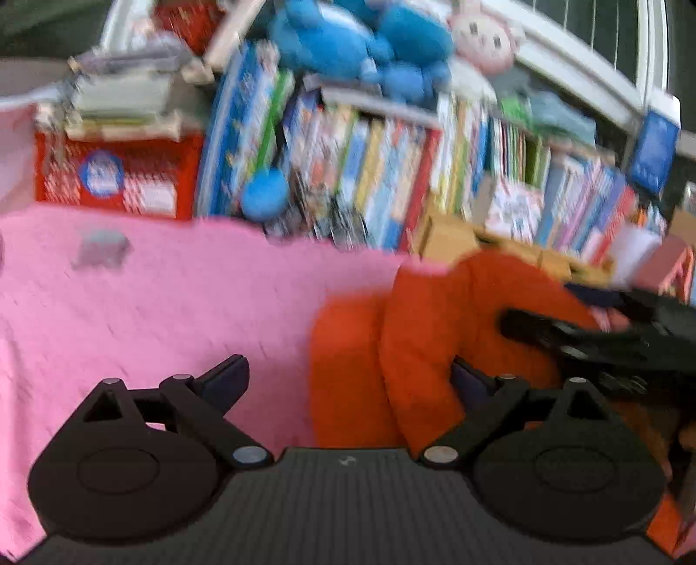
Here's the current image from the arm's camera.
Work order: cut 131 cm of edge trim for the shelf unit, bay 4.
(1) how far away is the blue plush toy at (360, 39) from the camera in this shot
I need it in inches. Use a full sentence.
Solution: The blue plush toy at (360, 39) is at a depth of 15.7 inches.
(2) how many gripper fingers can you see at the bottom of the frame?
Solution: There are two gripper fingers.
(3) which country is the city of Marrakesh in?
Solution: Morocco
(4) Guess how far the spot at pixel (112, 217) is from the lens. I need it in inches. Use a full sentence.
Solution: The image puts the spot at pixel (112, 217) at a depth of 15.6 inches.
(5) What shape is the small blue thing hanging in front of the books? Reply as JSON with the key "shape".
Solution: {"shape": "round"}
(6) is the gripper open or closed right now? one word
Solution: Open
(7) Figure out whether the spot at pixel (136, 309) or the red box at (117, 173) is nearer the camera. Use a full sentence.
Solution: Of the red box at (117, 173) and the spot at pixel (136, 309), the one in front from the camera's view is the spot at pixel (136, 309).
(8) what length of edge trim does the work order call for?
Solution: It calls for 131 cm of edge trim.
